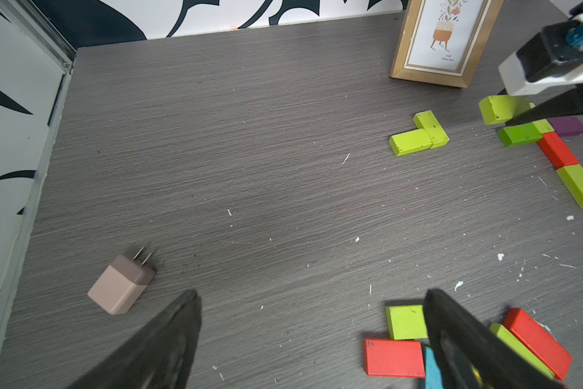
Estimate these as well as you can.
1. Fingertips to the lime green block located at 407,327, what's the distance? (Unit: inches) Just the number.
8.6
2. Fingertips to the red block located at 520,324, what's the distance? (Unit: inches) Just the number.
12.1
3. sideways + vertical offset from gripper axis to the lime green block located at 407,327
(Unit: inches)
right 4.2 / down 6.6
